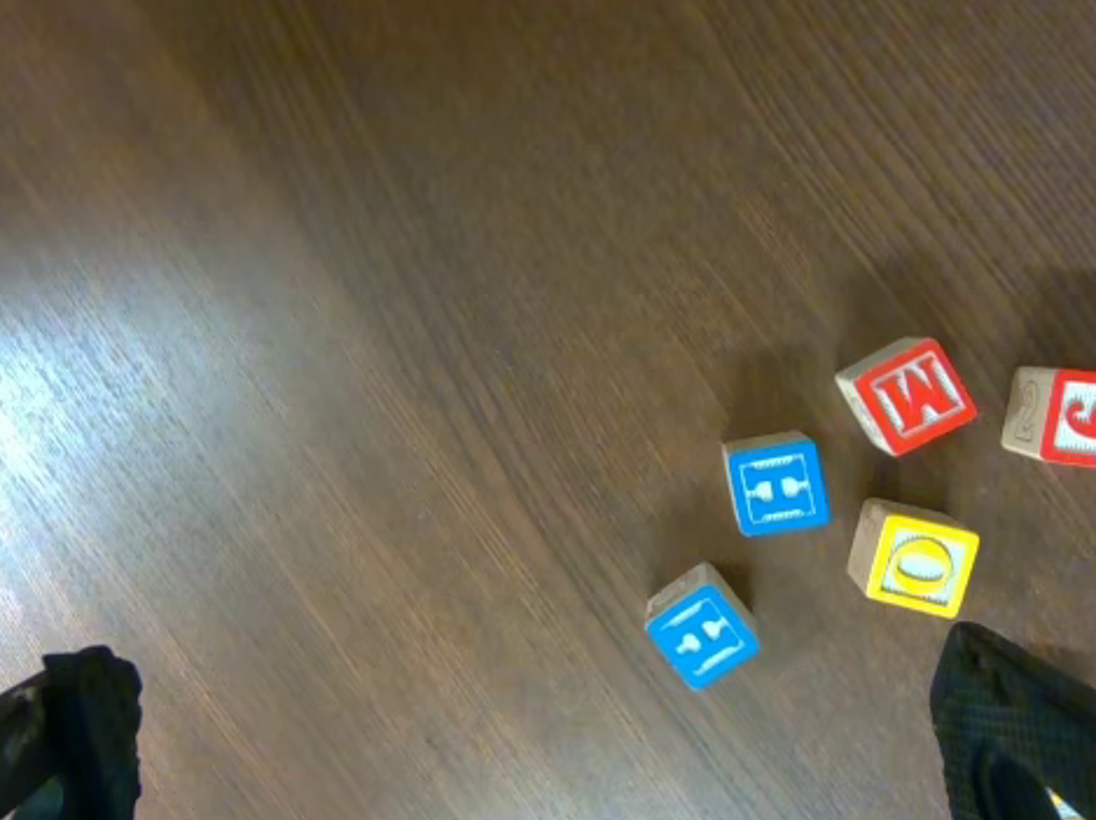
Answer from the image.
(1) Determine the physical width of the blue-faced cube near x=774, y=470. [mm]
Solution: 31
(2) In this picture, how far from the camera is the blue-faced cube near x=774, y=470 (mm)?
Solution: 262
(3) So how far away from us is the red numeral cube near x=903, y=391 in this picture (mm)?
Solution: 251
